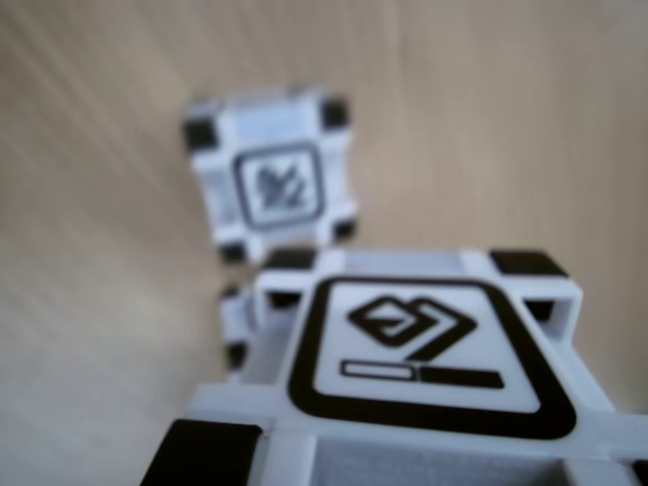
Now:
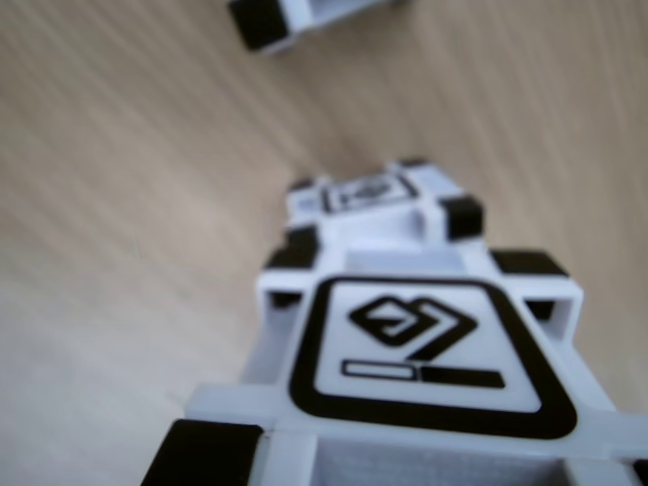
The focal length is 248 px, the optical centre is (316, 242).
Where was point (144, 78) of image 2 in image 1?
out of view
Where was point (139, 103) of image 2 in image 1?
out of view
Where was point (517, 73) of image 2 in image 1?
out of view
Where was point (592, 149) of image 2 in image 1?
out of view
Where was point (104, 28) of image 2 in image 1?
out of view
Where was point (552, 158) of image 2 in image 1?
out of view
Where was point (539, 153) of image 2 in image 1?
out of view
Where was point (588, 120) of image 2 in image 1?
out of view
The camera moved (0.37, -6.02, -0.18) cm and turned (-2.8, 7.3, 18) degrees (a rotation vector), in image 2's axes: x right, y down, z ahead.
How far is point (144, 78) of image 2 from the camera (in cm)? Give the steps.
Match in image 1: out of view, so can't triangulate
Depth by eye ≈ 8.9 cm
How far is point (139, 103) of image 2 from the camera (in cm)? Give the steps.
Match in image 1: out of view, so can't triangulate
Depth by eye ≈ 9.2 cm
